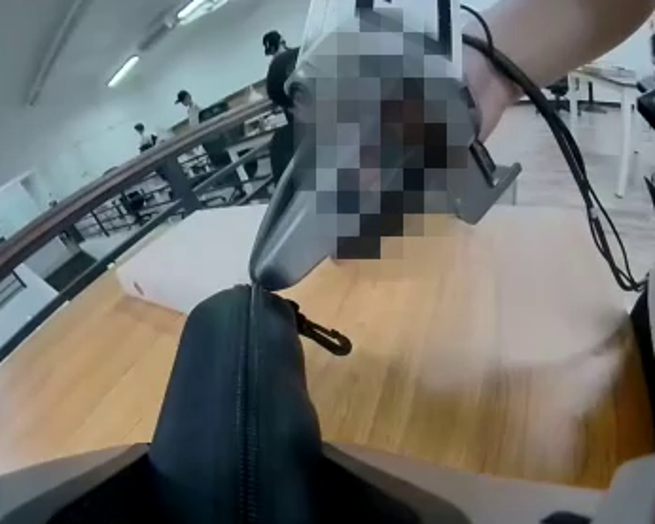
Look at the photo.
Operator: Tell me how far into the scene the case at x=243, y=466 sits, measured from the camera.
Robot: 69 millimeters
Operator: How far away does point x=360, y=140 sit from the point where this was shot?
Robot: 128 millimeters
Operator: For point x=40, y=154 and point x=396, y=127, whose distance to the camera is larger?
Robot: point x=40, y=154
